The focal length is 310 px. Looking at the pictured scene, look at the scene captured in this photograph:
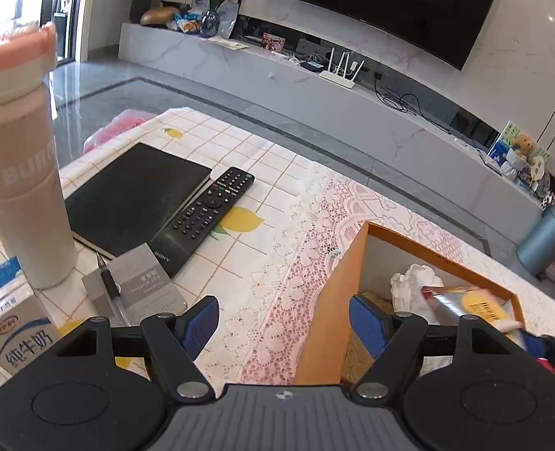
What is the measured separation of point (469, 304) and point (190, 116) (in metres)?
0.547

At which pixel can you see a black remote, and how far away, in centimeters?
(209, 217), 35.7 centimeters

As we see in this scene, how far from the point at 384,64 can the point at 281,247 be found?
156.1cm

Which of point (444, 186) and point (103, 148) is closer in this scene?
point (103, 148)

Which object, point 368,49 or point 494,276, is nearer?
point 494,276

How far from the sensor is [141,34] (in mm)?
1611

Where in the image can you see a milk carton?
[8, 327]

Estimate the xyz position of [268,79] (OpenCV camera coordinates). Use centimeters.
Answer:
(-5.2, -80.5, 154.8)

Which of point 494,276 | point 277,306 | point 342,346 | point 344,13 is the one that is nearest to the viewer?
point 342,346

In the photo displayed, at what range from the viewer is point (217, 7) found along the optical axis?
146.6 cm

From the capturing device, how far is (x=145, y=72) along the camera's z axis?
66.51 inches

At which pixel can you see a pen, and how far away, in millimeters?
(111, 284), 239 millimeters

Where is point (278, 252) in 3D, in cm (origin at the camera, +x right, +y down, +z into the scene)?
(0.1, 3.2, 36.6)

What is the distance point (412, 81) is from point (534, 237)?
3.739ft

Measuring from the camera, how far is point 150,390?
0.056 meters

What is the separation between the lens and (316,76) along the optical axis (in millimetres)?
1451

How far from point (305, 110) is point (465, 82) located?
37.00 inches

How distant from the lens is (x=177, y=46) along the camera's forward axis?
1.598 meters

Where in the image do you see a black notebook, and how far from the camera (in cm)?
(135, 196), 34.8 cm

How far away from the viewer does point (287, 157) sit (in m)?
0.530

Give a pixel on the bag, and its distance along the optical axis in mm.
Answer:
(471, 307), 205 mm

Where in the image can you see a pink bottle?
[16, 168]

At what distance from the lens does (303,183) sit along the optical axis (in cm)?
48.2
